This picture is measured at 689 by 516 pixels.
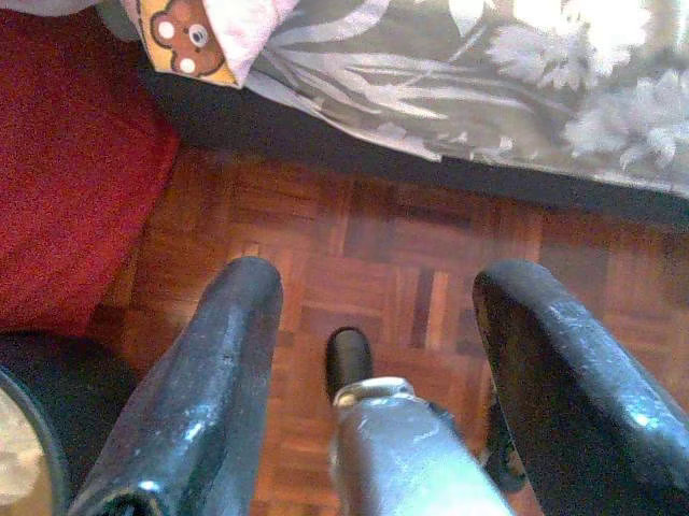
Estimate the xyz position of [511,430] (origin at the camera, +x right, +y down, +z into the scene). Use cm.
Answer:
(3.2, 3.4, 8.4)

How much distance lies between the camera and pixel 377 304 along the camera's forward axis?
691 mm

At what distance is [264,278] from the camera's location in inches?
3.58

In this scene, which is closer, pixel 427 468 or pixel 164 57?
pixel 427 468

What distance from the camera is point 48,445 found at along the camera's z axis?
15.19 inches

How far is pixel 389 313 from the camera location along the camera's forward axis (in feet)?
2.268

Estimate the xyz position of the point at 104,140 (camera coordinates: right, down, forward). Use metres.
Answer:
(-0.263, -0.127, 0.466)

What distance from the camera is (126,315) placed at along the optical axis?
0.649 m

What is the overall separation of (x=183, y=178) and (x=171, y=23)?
41.4cm

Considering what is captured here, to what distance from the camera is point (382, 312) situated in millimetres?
691

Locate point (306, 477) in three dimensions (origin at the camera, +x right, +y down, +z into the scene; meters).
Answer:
(-0.062, 0.339, 0.660)

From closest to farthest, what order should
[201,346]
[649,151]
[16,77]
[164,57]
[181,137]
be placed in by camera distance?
1. [201,346]
2. [164,57]
3. [16,77]
4. [649,151]
5. [181,137]

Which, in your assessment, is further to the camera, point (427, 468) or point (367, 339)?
point (367, 339)

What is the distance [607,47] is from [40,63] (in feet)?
1.497

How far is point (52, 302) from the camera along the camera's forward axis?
49.5cm

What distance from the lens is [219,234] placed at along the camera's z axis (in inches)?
26.31

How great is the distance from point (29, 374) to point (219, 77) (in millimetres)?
336

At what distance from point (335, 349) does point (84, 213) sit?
37.7cm

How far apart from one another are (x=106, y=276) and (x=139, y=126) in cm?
20.8

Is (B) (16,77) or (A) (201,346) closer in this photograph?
(A) (201,346)

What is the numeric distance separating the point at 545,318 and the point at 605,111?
15.43 inches

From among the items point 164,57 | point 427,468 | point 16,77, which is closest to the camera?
point 427,468

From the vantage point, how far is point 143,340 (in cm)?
65.0
